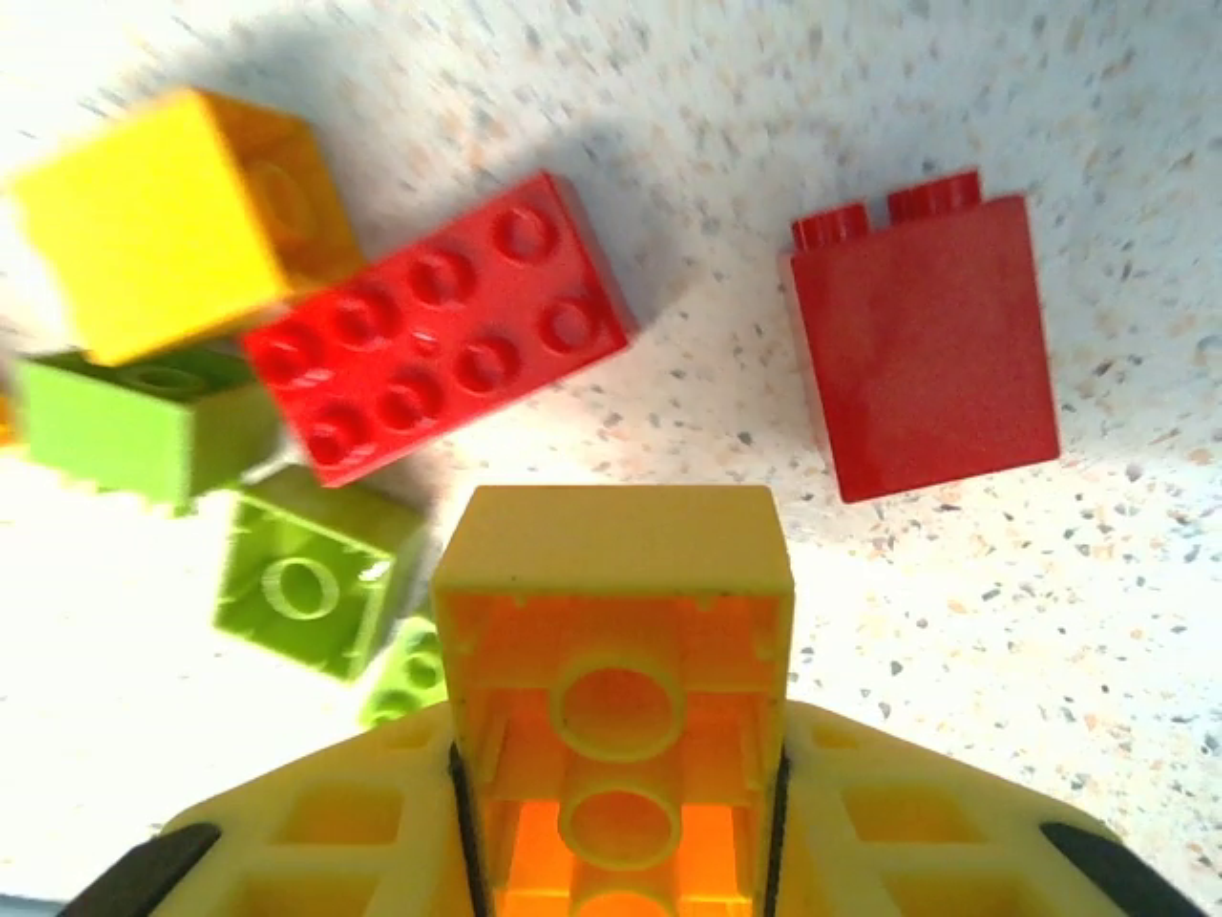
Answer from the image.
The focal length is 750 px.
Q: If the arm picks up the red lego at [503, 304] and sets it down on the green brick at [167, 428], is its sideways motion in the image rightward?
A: No
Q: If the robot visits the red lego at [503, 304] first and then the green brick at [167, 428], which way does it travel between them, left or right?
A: Left
